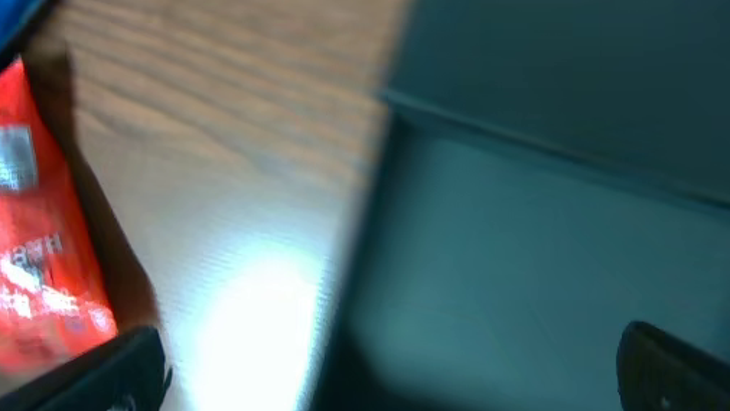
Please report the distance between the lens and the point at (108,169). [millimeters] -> Its depth is about 271 millimeters.
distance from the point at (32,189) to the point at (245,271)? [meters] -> My estimate is 0.116 meters.
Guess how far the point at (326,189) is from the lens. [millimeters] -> I'd estimate 253 millimeters.
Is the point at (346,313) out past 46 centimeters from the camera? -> No.
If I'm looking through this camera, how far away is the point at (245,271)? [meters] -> Its depth is about 0.266 meters.
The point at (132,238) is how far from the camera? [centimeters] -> Somewhere near 27.4 centimeters.
